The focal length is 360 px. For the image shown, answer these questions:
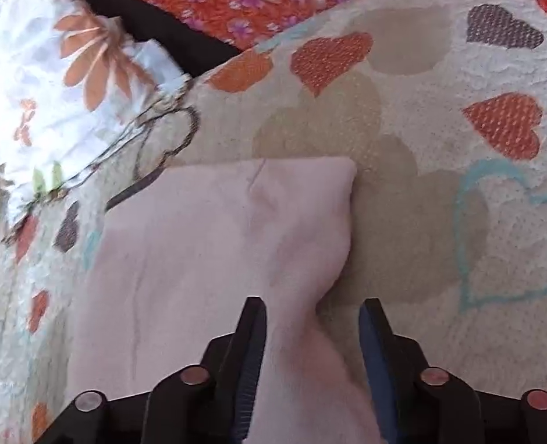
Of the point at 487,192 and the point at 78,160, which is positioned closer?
the point at 487,192

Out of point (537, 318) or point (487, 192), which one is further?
point (487, 192)

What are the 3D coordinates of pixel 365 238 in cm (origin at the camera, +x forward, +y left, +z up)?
(21.5, -5.7, -1.1)

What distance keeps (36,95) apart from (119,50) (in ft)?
0.456

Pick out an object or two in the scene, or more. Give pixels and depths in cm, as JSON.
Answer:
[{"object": "pink cloth", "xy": [212, 279], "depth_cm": 21.9}, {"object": "flower-print pillow", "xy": [54, 64], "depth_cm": 37.6}]

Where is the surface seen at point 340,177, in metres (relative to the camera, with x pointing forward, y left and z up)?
(0.223, -0.042, 0.028)

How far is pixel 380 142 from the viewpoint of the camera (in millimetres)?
242

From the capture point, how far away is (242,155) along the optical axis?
1.000 ft

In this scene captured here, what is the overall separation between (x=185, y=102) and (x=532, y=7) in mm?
401

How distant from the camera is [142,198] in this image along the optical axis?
0.301m

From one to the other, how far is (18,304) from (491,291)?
579 millimetres

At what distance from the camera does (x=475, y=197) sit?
19.1cm

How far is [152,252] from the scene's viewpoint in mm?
260

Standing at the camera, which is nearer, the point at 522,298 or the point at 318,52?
the point at 522,298

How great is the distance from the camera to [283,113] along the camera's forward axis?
1.007 feet

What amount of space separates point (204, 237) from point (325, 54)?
0.214 metres

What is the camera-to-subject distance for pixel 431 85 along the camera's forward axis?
241 millimetres

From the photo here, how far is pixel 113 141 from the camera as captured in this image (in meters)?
0.451
